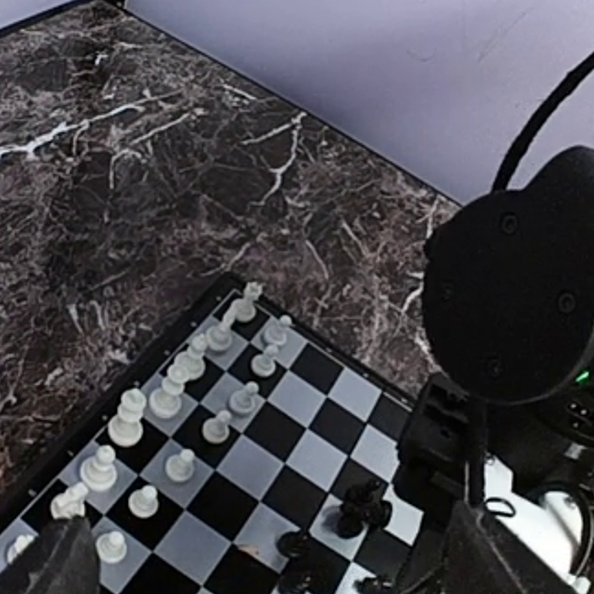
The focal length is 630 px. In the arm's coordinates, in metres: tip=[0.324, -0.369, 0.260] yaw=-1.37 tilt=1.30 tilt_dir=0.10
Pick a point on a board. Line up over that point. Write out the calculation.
Board: pixel (193, 582)
Spot straight below the gripper: below the picture
Offset right in the picture ≈ 0.041 m
Offset up in the picture ≈ 0.060 m
Picture right, in the arm's axes = (cos(yaw), sin(yaw)) = (cos(-1.37), sin(-1.37)) = (0.199, -0.980)
Picture up, in the arm's axes = (-sin(yaw), cos(yaw)) = (0.980, 0.199)
Move = offset right * picture right + offset up * picture up = 0.041 * (0.199, -0.980) + 0.060 * (0.980, 0.199) = (0.067, -0.028) m
Target = tip + move = (0.324, -0.369) + (0.067, -0.028) = (0.391, -0.397) m
Distance to move = sqrt(0.067^2 + (-0.028)^2) = 0.073 m
Lined up before moving (within 0.02 m)? 0.073 >= 0.02, so no
